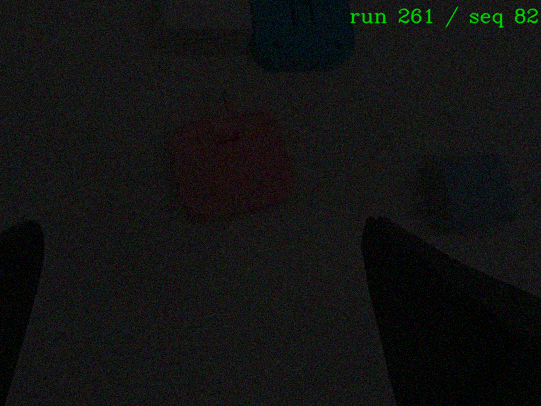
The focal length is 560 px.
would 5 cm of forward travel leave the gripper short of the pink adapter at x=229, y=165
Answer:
Yep
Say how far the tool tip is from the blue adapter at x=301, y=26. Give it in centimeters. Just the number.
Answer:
22.5
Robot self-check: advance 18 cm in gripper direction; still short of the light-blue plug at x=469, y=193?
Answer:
Nope
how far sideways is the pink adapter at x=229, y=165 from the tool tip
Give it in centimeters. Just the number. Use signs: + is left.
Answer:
-0.6
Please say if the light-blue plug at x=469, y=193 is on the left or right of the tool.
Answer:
right
